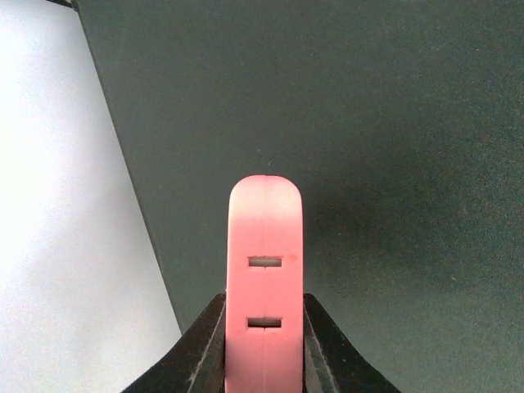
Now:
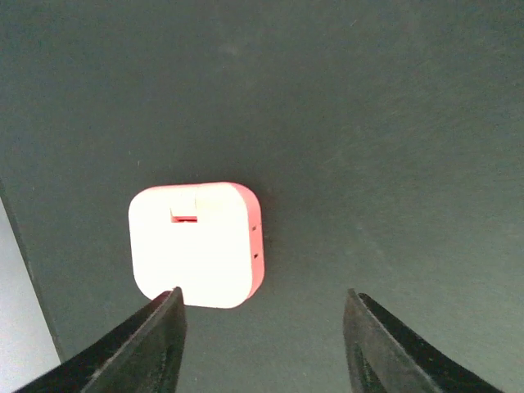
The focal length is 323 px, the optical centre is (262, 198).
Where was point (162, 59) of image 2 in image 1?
[304, 29]
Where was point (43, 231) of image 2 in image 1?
[172, 231]
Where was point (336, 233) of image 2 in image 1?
out of view
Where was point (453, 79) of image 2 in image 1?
out of view
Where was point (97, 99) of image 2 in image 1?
[223, 88]
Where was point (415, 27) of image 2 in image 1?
out of view
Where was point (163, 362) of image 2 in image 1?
on the gripper
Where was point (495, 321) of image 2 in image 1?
out of view
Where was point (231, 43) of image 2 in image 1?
out of view
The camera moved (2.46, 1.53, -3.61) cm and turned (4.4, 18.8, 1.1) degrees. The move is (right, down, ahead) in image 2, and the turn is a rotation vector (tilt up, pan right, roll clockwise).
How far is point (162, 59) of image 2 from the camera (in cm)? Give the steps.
In image 1: (304, 29)
Lens distortion: small
Corrected for the turn = (304, 29) rotated by (-4.4, -18.8, -1.1) degrees = (194, 58)
Shift in x = 194 - 162 = 32 px
Pixels from centre = 194 - 262 = -68 px
Depth = (focal length * move right - pixels from centre * move ahead) / shift = (323 * 2.46 - (-68) * (-3.61)) / 32 = (794.58 - 245.48) / 32 = 549.1 / 32 = 17.2 cm
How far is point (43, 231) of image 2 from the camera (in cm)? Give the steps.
In image 1: (172, 231)
Lens distortion: small
Corrected for the turn = (172, 231) rotated by (-4.4, -18.8, -1.1) degrees = (40, 267)
Shift in y = 267 - 231 = 36 px
Pixels from centre = 267 - 198 = 69 px
Depth = (focal length * move down - pixels from centre * move ahead) / shift = (323 * 1.53 - 69 * (-3.61)) / 36 = (494.19 - (-249.09)) / 36 = 743.28 / 36 = 20.6 cm
